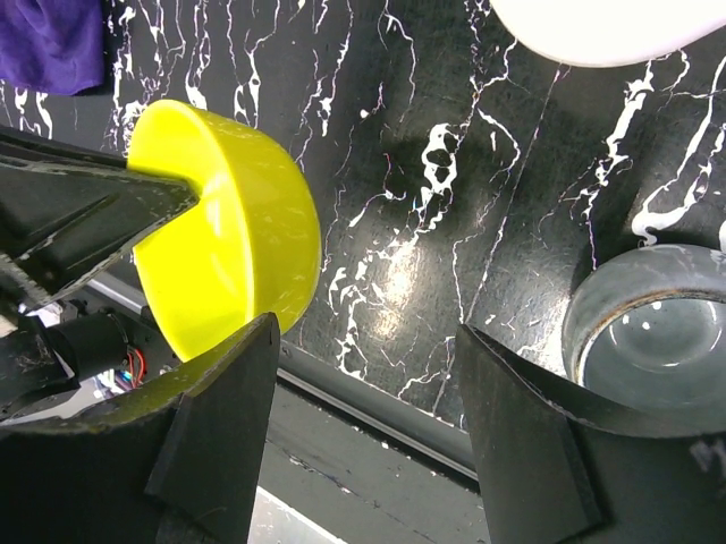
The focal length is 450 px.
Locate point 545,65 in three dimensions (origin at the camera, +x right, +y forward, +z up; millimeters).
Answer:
(100, 248, 119)

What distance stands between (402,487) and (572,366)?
216 mm

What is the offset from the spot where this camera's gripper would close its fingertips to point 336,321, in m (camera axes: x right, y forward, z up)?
(-0.023, 0.204, -0.016)

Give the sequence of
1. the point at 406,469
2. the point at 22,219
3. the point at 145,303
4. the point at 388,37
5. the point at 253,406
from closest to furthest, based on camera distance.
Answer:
the point at 253,406 → the point at 22,219 → the point at 388,37 → the point at 406,469 → the point at 145,303

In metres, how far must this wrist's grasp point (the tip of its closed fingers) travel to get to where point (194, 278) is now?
0.118

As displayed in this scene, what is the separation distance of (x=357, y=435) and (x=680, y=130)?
0.991 ft

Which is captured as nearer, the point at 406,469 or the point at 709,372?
the point at 709,372

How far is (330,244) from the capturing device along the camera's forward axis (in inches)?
13.36

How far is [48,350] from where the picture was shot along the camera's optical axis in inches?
15.13

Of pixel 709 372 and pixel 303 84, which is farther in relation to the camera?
pixel 303 84

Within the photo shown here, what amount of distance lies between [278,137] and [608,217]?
0.770 ft

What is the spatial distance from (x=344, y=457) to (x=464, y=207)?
23.3 cm

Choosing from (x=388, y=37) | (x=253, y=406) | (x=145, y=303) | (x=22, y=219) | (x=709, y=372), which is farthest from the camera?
(x=145, y=303)

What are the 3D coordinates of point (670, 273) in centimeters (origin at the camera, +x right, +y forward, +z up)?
(12.5, 18.1, 0.1)

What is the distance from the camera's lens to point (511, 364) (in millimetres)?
102

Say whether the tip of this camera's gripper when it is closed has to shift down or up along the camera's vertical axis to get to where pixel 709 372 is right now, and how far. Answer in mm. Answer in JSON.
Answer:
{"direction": "down", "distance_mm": 32}

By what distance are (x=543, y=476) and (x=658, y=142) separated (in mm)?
228

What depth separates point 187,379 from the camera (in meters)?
0.094

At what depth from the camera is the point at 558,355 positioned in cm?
28.1

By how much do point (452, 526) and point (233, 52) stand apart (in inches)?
15.96

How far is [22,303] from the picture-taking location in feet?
0.606

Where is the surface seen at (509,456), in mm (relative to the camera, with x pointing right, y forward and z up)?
(29, 91, -37)

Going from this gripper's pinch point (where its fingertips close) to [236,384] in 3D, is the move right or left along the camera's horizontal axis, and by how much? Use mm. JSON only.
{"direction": "left", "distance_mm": 29}

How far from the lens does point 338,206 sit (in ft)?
1.079

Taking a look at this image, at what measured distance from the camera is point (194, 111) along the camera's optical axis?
0.504 ft

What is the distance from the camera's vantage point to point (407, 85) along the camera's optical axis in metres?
0.286

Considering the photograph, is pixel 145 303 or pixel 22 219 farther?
pixel 145 303
